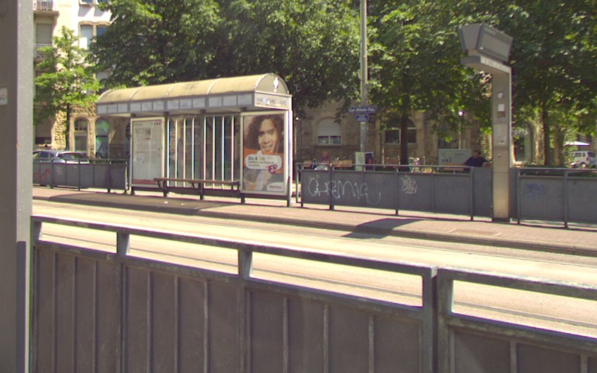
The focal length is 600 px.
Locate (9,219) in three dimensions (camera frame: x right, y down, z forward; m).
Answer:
(-5.98, 0.72, 11.78)

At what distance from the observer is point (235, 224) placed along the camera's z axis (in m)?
11.5

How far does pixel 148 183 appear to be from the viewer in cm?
1593

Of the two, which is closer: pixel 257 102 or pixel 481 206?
pixel 481 206

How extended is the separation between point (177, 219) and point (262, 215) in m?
1.79

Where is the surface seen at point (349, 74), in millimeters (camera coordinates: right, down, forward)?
(1973, -4268, 24071)

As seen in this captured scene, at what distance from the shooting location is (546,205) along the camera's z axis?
436 inches

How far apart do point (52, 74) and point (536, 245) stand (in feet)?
120

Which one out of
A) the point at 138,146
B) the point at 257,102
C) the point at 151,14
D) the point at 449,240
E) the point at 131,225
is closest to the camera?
the point at 449,240

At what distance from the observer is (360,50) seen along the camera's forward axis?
21992 mm

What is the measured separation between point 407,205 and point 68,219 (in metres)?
6.80

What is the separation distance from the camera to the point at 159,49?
30013 millimetres

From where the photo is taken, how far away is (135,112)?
14287 millimetres

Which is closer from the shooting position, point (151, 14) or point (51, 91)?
point (151, 14)

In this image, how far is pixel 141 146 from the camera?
1605 centimetres

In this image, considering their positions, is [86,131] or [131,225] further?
[86,131]

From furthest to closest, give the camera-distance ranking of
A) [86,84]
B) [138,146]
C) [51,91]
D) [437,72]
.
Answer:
[86,84] > [51,91] > [437,72] > [138,146]

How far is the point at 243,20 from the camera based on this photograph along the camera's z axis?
2913 centimetres

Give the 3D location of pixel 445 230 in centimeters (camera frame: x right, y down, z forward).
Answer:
(225, 65, 1012)

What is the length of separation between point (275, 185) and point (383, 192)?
2502 mm

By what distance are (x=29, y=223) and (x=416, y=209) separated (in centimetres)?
750

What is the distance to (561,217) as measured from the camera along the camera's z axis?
35.7 feet

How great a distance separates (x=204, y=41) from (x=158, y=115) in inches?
423
